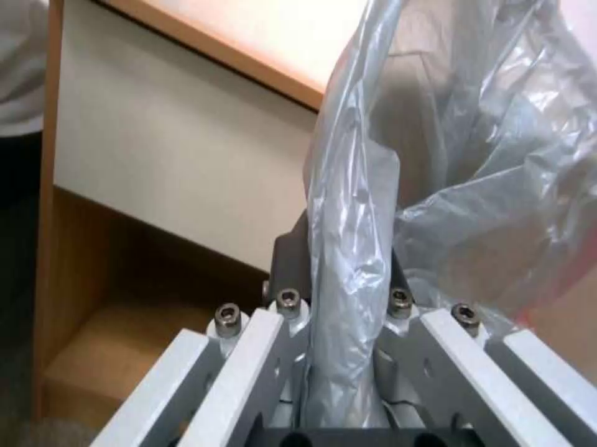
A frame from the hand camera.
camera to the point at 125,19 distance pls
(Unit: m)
Around 0.268 m
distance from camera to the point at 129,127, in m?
Around 0.296 m
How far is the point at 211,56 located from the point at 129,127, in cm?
Around 10.1 cm
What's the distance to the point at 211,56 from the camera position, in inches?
Around 10.6 in
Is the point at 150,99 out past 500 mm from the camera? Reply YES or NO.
NO
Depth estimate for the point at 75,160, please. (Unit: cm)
Around 30.4 cm
